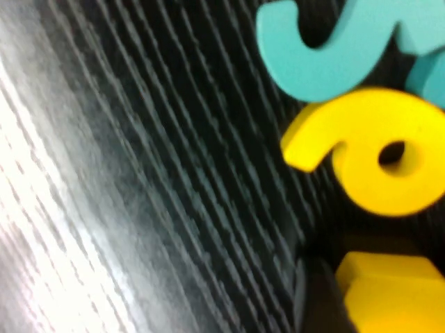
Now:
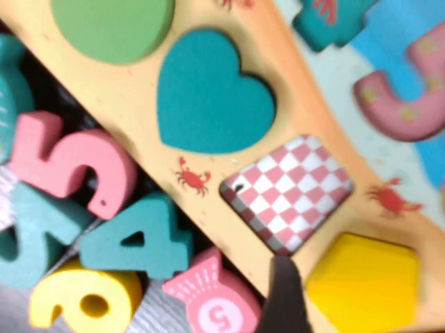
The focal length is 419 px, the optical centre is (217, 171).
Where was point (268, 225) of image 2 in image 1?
out of view
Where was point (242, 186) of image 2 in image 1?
out of view
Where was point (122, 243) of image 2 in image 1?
out of view
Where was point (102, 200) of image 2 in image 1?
out of view
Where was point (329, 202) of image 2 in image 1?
out of view
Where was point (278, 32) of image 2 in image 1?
out of view
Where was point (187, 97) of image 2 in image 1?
out of view
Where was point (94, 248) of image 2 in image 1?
out of view
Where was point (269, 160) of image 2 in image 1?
out of view
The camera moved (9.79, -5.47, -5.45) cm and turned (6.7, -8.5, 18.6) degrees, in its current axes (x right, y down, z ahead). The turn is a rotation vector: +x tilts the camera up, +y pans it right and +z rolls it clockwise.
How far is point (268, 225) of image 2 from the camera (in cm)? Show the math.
Same point in image 1: out of view, so can't triangulate
Estimated depth ≈ 14.2 cm
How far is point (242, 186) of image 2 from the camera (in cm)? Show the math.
Same point in image 1: out of view, so can't triangulate
Estimated depth ≈ 14.0 cm
